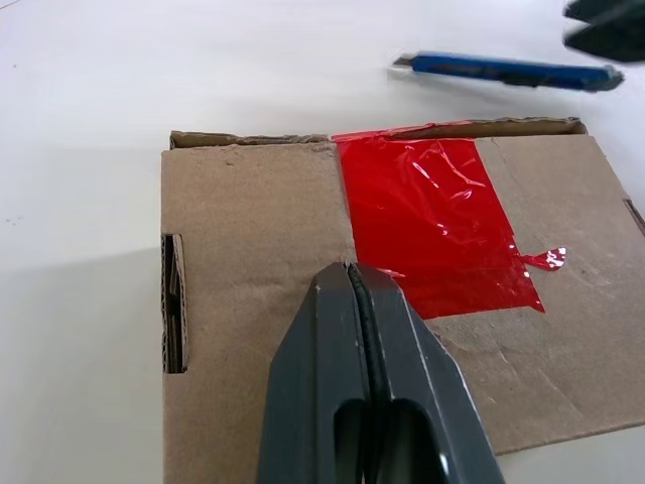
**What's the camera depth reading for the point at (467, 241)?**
The camera is 11.0 cm from the point at (467, 241).

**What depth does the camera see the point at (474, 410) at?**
I'd estimate 5.8 cm.

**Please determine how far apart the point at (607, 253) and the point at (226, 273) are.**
10.9 cm

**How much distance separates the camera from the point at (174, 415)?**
I'd estimate 8.1 cm.

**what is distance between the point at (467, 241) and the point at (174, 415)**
Straight line: 8.5 cm.

